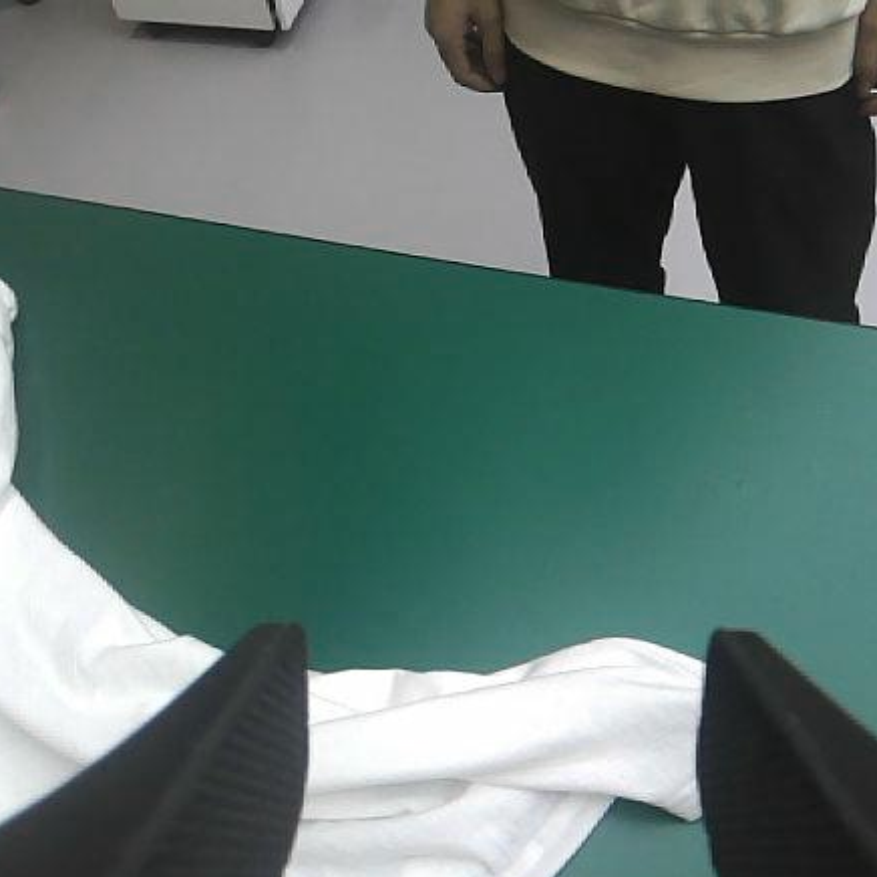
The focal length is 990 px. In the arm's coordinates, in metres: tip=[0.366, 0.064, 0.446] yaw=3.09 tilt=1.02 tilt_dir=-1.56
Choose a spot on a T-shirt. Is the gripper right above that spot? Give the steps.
T-shirt: at (95, 705)
Where the gripper would land: below the picture
Error right in the picture: about -0.233 m
Error up in the picture: about 0.147 m
Picture right, in the arm's axes = (cos(yaw), sin(yaw)) = (cos(3.09), sin(3.09)) = (-0.999, 0.052)
Picture up, in the arm's axes = (-sin(yaw), cos(yaw)) = (-0.052, -0.999)
Move = error right * picture right + error up * picture up = -0.233 * (-0.999, 0.052) + 0.147 * (-0.052, -0.999) = (0.225, -0.159) m
Goal = tip + move = (0.366, 0.064) + (0.225, -0.159) = (0.591, -0.095) m
Length of the move = sqrt(0.225^2 + (-0.159)^2) = 0.276 m
Lined up (within 0.02 m)? 0.276 >= 0.02, so no
